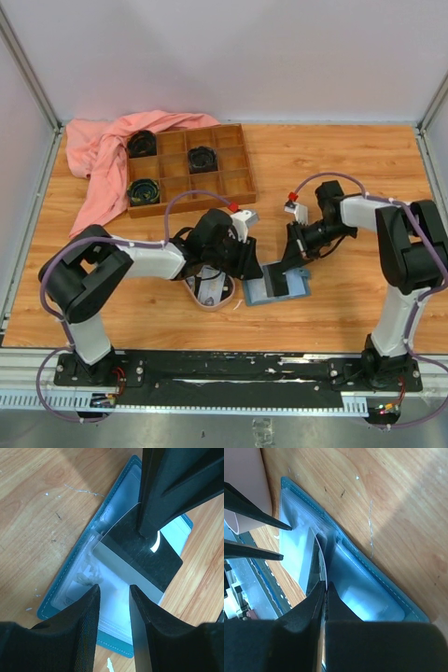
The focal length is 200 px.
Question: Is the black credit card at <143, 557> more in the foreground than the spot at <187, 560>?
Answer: yes

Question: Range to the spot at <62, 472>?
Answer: Maybe 15.0 centimeters.

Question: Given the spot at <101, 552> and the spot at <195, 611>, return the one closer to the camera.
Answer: The spot at <101, 552>, it seems.

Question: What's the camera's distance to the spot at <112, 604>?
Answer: Depth: 16.6 centimeters.

